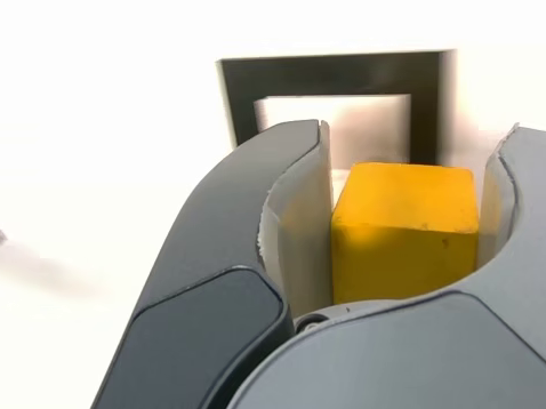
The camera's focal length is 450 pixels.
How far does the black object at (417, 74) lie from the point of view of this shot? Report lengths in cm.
Close to 18.1 cm.
